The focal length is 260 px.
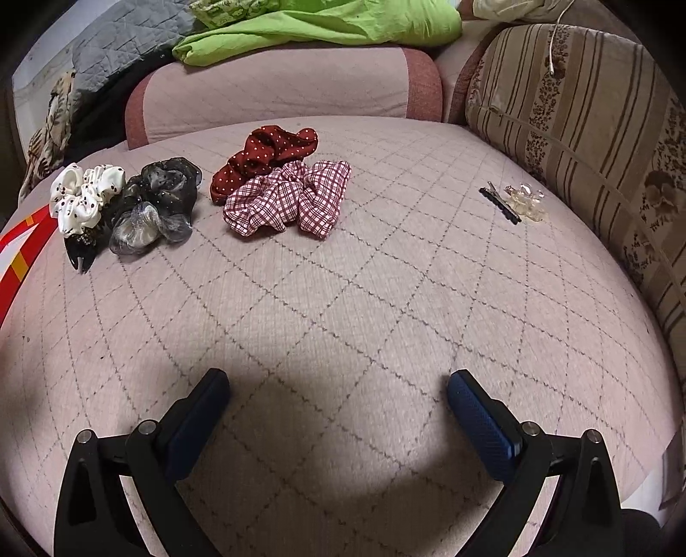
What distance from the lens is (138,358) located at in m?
0.112

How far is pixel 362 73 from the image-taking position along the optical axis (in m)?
0.412

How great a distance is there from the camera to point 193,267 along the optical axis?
157 millimetres

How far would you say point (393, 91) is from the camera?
1.446 feet

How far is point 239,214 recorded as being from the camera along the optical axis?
0.533 ft

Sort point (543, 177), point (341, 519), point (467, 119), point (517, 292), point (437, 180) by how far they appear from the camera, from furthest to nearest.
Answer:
1. point (467, 119)
2. point (543, 177)
3. point (437, 180)
4. point (517, 292)
5. point (341, 519)

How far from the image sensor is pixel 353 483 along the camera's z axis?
0.084 meters

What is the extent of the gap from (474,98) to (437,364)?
0.610 meters

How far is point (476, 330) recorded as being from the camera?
0.419ft

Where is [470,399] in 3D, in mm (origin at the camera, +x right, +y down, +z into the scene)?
(49, 39, 84)

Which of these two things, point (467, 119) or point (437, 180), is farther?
point (467, 119)

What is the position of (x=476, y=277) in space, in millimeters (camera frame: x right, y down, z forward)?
(89, -12, 154)

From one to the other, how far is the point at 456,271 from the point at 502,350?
6.1 cm

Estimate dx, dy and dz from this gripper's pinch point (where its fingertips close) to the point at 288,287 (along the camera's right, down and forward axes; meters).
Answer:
(-0.029, -0.042, 0.019)

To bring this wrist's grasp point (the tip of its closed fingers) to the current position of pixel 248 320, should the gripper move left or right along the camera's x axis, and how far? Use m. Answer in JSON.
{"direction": "left", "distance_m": 0.049}

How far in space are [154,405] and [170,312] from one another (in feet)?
0.190

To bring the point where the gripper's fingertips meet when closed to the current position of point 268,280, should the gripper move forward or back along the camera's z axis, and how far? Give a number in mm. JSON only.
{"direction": "forward", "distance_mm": 22}

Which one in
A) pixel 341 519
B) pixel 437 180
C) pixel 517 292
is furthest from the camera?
pixel 437 180

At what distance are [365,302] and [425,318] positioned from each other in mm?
34

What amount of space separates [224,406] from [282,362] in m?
0.035

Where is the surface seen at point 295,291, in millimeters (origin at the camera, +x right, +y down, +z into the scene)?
(-24, -2, 146)

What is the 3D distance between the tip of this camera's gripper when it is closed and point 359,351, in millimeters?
15

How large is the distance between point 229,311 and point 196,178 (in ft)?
0.458

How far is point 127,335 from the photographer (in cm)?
12.0

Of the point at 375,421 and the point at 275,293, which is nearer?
the point at 375,421

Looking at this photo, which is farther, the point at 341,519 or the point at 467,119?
the point at 467,119

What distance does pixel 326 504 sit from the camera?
0.257 ft
